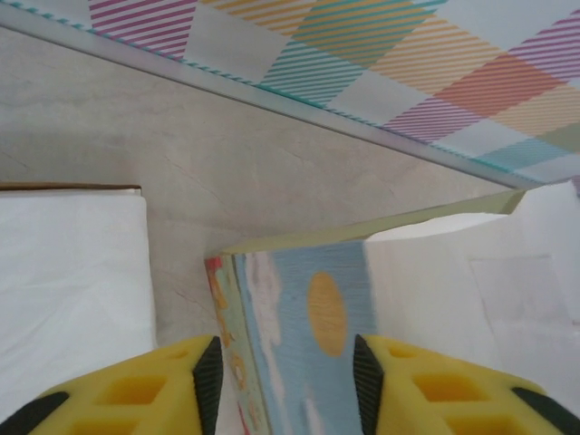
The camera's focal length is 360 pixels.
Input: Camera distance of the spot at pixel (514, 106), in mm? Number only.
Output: 399
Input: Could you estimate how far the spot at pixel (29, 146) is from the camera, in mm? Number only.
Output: 303
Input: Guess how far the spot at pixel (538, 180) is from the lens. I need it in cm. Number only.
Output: 60.2
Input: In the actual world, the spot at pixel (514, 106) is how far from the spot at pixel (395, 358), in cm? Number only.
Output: 43.1
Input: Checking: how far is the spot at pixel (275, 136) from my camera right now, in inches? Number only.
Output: 15.7
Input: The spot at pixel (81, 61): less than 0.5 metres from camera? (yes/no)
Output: yes
